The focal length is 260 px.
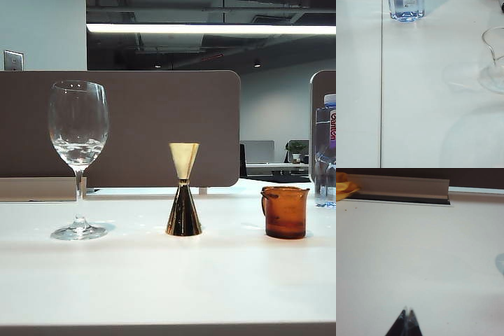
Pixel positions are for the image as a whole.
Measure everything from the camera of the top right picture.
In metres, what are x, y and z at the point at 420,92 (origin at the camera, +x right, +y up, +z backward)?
(0.001, -0.010, -0.302)

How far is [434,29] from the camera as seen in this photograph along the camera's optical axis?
16.76 inches

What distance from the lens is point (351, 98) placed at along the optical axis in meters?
0.30

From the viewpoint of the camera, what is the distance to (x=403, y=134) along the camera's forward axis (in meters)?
0.25

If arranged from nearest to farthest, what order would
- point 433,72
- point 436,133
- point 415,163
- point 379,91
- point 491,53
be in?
point 415,163, point 436,133, point 379,91, point 433,72, point 491,53

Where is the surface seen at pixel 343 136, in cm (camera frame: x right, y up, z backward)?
(-7.5, -5.1, -25.3)

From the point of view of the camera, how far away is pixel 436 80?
319 millimetres

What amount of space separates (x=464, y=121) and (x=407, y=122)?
5.8 cm

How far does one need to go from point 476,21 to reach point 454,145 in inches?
10.42

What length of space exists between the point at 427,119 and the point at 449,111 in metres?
0.03

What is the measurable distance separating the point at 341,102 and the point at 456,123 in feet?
0.43

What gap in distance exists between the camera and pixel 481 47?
37.5cm

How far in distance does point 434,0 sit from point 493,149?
360 millimetres

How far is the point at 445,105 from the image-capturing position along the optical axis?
28.5cm

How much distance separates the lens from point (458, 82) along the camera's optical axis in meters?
0.32

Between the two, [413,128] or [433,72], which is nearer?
[413,128]

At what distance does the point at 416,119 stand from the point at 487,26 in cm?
23.1

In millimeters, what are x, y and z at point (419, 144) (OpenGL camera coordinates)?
(-1, -56, -244)

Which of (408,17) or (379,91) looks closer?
(379,91)

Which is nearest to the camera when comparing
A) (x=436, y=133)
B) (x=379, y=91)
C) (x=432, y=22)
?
(x=436, y=133)

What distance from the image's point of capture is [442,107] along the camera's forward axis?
11.08 inches

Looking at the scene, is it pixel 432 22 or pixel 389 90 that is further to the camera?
pixel 432 22

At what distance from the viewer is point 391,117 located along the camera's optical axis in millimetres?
271
